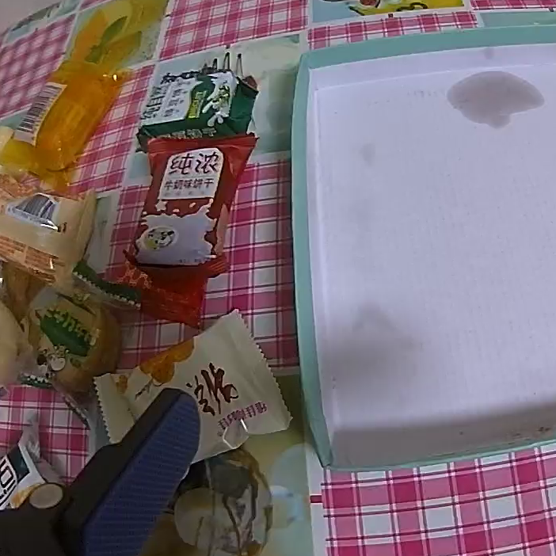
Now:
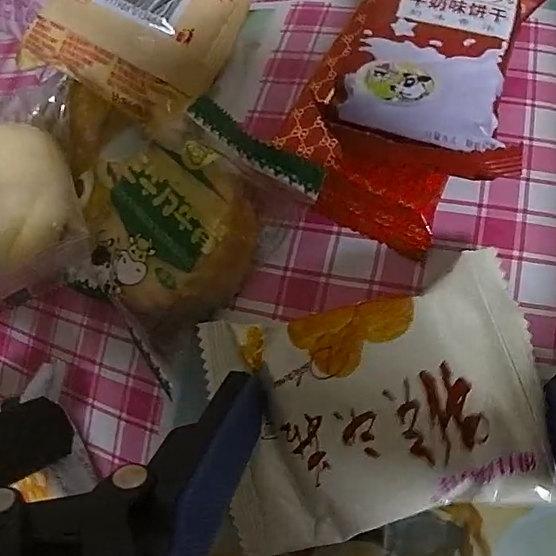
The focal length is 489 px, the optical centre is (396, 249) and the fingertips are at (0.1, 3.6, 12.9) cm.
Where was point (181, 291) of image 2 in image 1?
[84, 367]
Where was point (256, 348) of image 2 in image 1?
[124, 382]
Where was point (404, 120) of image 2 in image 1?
[165, 257]
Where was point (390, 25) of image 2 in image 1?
[155, 206]
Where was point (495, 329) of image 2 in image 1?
[237, 347]
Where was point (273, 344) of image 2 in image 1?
[133, 377]
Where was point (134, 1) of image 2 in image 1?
[29, 210]
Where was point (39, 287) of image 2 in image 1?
[9, 387]
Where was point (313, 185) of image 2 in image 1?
[137, 300]
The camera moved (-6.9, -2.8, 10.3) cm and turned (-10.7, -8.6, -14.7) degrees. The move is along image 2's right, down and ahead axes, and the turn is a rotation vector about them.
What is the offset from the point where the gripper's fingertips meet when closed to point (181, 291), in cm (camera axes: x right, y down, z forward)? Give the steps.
Same point in image 1: (84, 367)
Lens distortion: too large to triangulate
Depth ≈ 11.6 cm
Right of the camera ≈ -5.5 cm
Down from the camera ≈ 1.1 cm
Offset = (right, down, depth) - fingertips = (-5.5, 1.1, 11.6) - (0.1, 3.6, 12.9) = (-5.6, -2.5, -1.3) cm
Between the fingers? no
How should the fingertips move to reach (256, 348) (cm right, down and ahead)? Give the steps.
Same point in image 1: (124, 382)
Lens distortion: too large to triangulate
Depth ≈ 11.1 cm
Right of the camera = (x - centre x) * depth / focal length = (256 - 396) * 11.1 / 489 = -3.2 cm
Down from the camera = (y - centre y) * depth / focal length = (348 - 249) * 11.1 / 489 = 2.2 cm
Offset = (right, down, depth) - fingertips = (-3.2, 2.2, 11.1) - (0.1, 3.6, 12.9) = (-3.3, -1.4, -1.8) cm
Between the fingers? maybe
